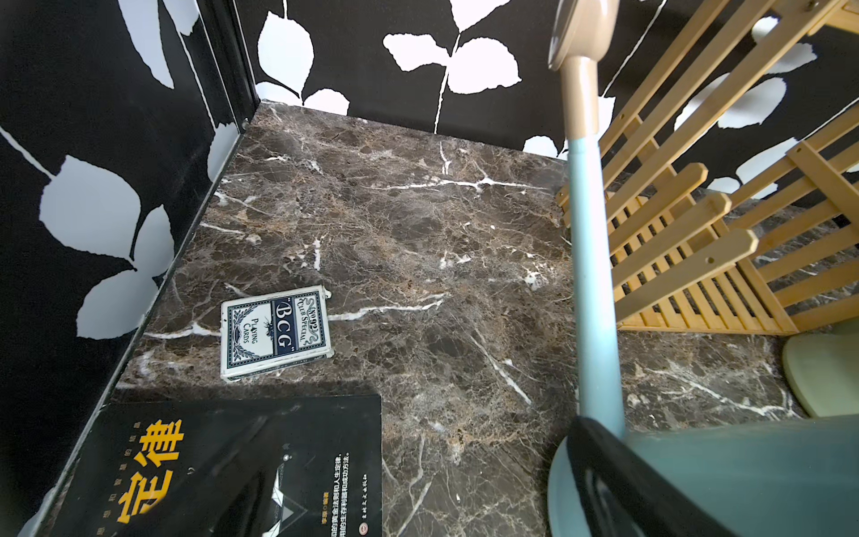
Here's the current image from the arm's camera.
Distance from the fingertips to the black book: 24 cm.
